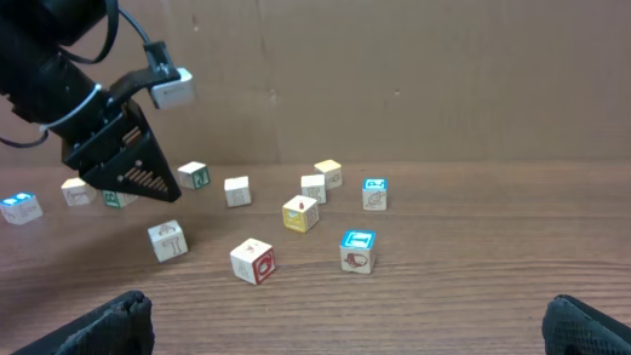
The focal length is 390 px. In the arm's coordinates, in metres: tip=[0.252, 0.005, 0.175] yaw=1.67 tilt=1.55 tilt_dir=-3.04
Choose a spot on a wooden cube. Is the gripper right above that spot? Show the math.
Wooden cube: at (252, 257)
Going straight down, the gripper lands: below the picture
Error right in the picture ~ -0.111 m
Error up in the picture ~ 0.232 m
Picture right, in the arm's axes = (cos(yaw), sin(yaw)) = (cos(1.67), sin(1.67)) = (-0.099, 0.995)
Picture up, in the arm's axes = (-sin(yaw), cos(yaw)) = (-0.995, -0.099)
Move = error right * picture right + error up * picture up = -0.111 * (-0.099, 0.995) + 0.232 * (-0.995, -0.099) = (-0.220, -0.133) m
New position = tip + move = (0.252, 0.005) + (-0.220, -0.133) = (0.032, -0.128) m
Distance to move = sqrt((-0.220)**2 + (-0.133)**2) = 0.257 m
Lined up (within 0.02 m)? 0.257 >= 0.02, so no
